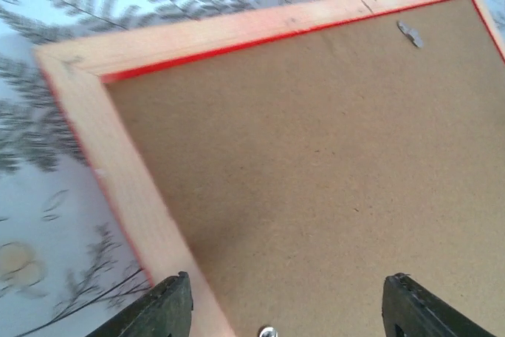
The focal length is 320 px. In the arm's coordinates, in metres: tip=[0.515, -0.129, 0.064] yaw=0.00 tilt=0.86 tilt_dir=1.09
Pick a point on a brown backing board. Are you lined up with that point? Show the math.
Brown backing board: pixel (351, 162)
Spot straight below the gripper: (240, 288)
Error right in the picture: about 0.059 m
Error up in the picture: about 0.061 m
Picture right, in the arm's axes = (cos(yaw), sin(yaw)) = (cos(0.00), sin(0.00)) = (1.000, 0.000)
Picture up, in the arm's axes = (-sin(yaw), cos(yaw)) = (0.000, 1.000)
Move = error right * picture right + error up * picture up = 0.059 * (1.000, 0.000) + 0.061 * (0.000, 1.000) = (0.059, 0.061) m
Target = tip + move = (0.515, -0.129) + (0.059, 0.061) = (0.574, -0.068) m
Length of the move = sqrt(0.059^2 + 0.061^2) = 0.085 m
Lined up (within 0.02 m)? 0.085 >= 0.02, so no
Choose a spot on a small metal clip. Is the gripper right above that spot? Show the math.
Small metal clip: pixel (410, 32)
Spot straight below the gripper: (240, 288)
Error right in the picture: about 0.115 m
Error up in the picture: about 0.162 m
Picture right, in the arm's axes = (cos(yaw), sin(yaw)) = (cos(0.00), sin(0.00)) = (1.000, 0.000)
Picture up, in the arm's axes = (-sin(yaw), cos(yaw)) = (0.000, 1.000)
Move = error right * picture right + error up * picture up = 0.115 * (1.000, 0.000) + 0.162 * (0.000, 1.000) = (0.115, 0.162) m
Target = tip + move = (0.515, -0.129) + (0.115, 0.162) = (0.630, 0.033) m
Length of the move = sqrt(0.115^2 + 0.162^2) = 0.199 m
Lined up (within 0.02 m)? 0.199 >= 0.02, so no
